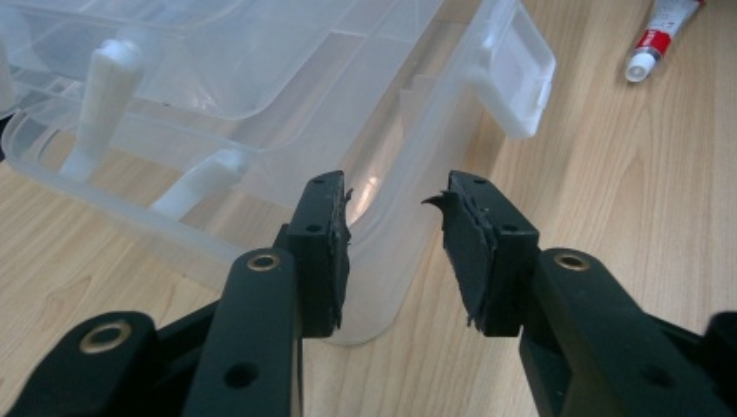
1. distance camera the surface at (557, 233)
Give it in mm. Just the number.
217
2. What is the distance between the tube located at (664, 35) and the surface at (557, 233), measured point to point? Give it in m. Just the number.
0.191
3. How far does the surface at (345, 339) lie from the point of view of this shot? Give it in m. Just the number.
0.194
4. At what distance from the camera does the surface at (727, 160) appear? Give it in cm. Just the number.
22.8
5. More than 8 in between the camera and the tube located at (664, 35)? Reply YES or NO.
YES
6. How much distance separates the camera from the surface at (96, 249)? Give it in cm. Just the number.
25.8
